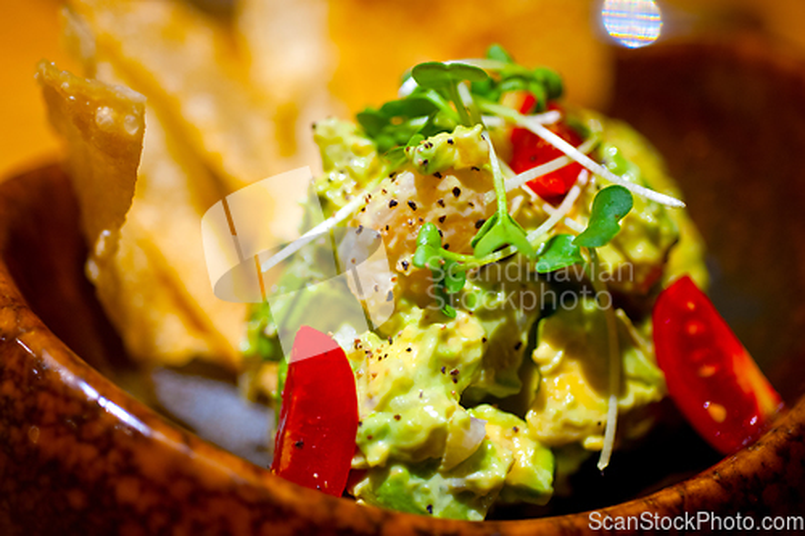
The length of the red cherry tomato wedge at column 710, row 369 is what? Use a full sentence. The length of the red cherry tomato wedge at column 710, row 369 is about 31 mm.
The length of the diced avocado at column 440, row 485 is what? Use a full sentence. The length of the diced avocado at column 440, row 485 is about 23 mm.
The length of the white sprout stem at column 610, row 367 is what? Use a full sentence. The length of the white sprout stem at column 610, row 367 is about 37 mm.
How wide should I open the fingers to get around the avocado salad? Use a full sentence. Edge to edge, the avocado salad spans 77 mm.
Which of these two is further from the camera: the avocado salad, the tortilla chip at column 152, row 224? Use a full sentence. Comparing how far the avocado salad and the tortilla chip at column 152, row 224 are from the camera, the farther is the tortilla chip.
